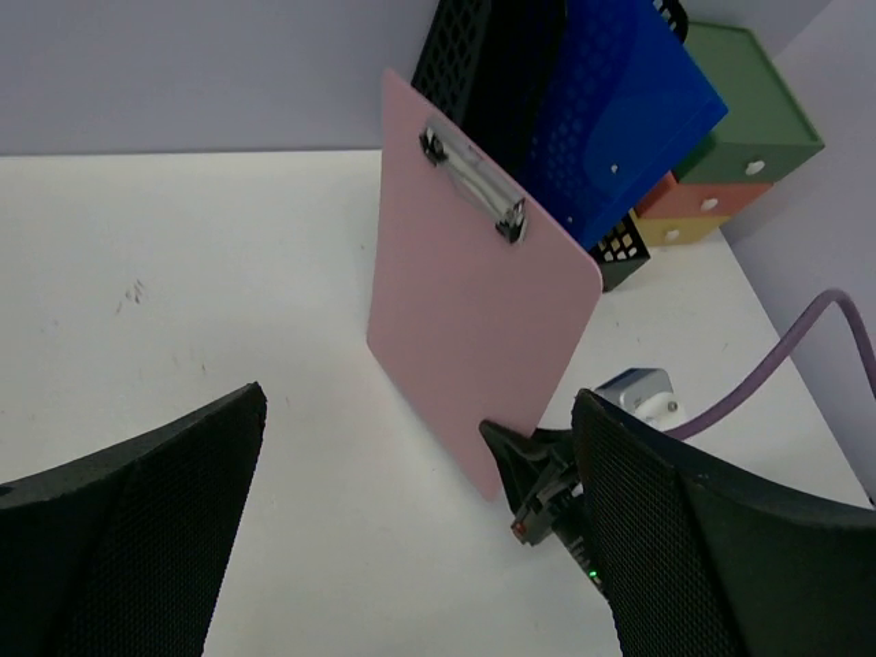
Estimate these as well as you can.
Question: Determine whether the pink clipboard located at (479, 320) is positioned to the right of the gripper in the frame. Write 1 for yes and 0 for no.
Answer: 1

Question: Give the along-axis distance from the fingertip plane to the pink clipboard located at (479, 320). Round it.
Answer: About 17 cm, forward only.

